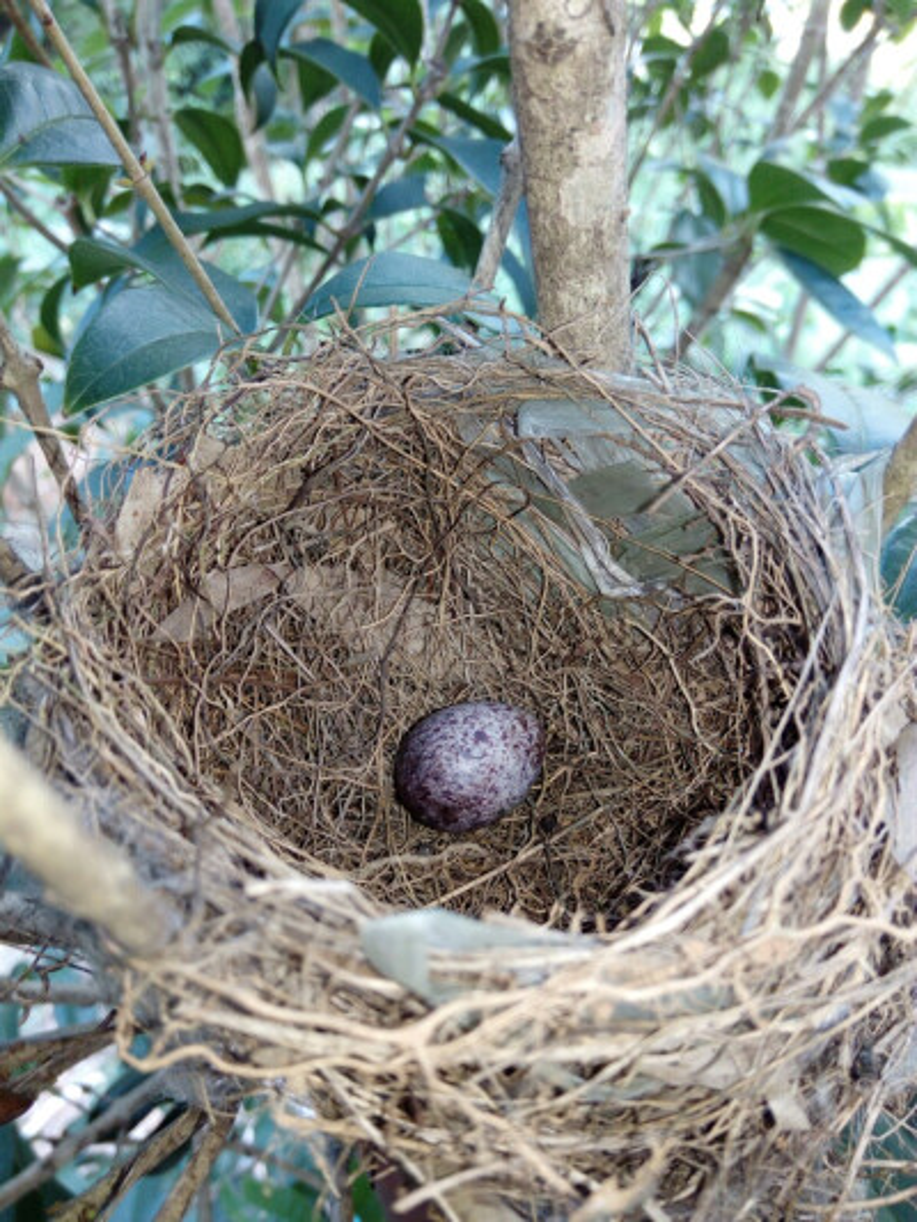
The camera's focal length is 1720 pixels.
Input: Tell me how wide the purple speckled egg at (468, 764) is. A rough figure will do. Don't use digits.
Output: two centimetres
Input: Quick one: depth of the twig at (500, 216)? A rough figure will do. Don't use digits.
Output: twenty-six centimetres
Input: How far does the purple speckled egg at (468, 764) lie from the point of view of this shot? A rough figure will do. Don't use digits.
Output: twenty-six centimetres
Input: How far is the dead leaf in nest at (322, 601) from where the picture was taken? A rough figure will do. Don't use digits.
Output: twenty-seven centimetres
